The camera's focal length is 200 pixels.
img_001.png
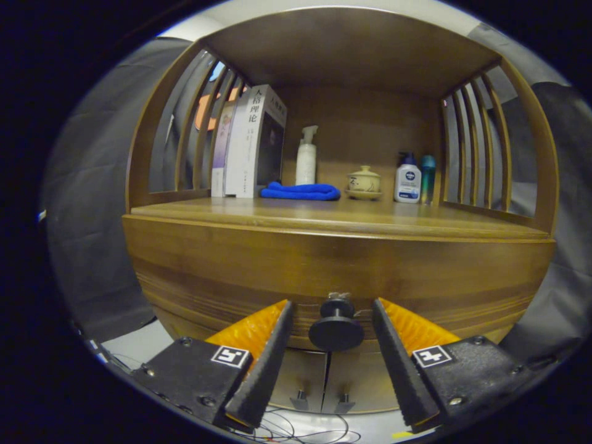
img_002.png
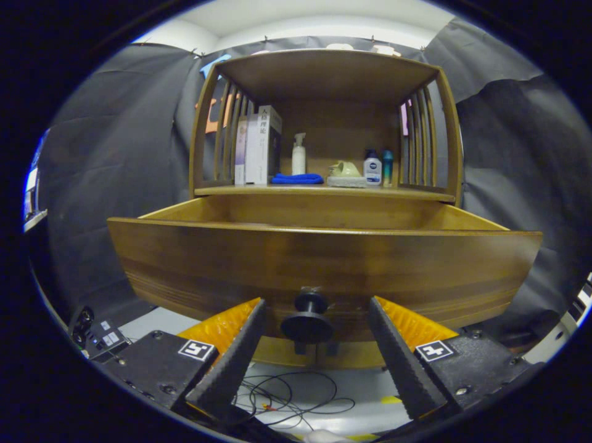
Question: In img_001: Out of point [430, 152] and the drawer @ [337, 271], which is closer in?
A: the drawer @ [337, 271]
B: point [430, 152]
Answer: A

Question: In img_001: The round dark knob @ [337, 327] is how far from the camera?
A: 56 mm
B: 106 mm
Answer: B

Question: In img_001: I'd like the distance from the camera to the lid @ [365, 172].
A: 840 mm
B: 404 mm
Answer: B

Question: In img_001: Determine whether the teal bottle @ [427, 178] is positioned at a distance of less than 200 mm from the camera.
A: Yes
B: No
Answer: B

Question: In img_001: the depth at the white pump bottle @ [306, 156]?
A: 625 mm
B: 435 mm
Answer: B

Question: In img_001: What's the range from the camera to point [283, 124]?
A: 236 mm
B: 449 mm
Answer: B

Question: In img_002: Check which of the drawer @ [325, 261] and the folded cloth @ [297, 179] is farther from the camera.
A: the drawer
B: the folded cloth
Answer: B

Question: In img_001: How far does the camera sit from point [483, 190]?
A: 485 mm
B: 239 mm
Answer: B

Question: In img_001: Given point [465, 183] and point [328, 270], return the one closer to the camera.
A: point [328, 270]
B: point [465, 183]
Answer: A

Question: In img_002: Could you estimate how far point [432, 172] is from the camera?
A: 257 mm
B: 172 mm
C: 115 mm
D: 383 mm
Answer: D

